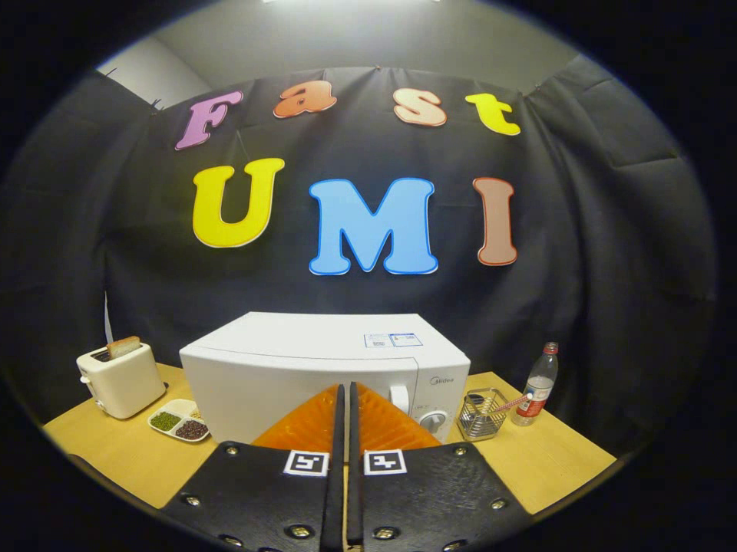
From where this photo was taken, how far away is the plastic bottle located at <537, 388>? 34.8 centimetres
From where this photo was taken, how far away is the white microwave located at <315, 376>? 26.7 centimetres
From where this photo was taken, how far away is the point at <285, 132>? 67.4 centimetres
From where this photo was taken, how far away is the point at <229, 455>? 5.5 centimetres
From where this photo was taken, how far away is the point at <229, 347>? 30.2 centimetres
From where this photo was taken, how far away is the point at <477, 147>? 66.6 centimetres
